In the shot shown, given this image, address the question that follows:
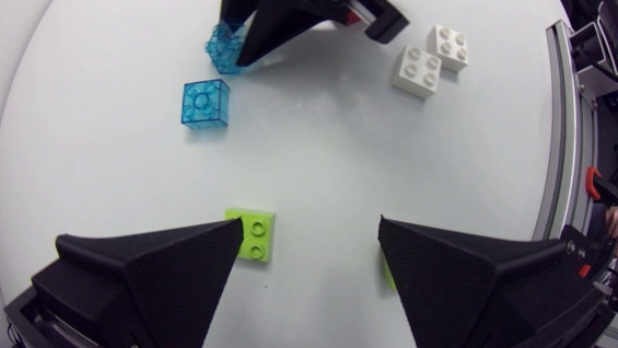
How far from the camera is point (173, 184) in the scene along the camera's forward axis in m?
0.176

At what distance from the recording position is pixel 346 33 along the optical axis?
180 mm

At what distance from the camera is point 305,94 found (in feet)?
0.584

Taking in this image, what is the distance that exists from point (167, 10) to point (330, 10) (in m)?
0.189

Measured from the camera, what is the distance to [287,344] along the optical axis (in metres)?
0.171

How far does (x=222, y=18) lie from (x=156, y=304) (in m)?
0.181

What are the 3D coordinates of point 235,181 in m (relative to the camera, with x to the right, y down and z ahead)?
(-0.053, 0.006, 0.176)

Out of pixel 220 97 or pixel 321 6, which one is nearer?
pixel 321 6

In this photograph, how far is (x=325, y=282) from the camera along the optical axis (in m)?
0.173

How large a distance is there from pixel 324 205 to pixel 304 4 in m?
0.128

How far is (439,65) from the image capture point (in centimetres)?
15.6

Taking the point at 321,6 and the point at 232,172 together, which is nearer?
the point at 321,6

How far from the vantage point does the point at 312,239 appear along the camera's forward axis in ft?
0.571

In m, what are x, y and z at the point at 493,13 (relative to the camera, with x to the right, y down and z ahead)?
(0.217, -0.182, 0.182)

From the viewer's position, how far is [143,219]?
0.573ft

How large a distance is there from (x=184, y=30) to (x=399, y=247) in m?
0.239
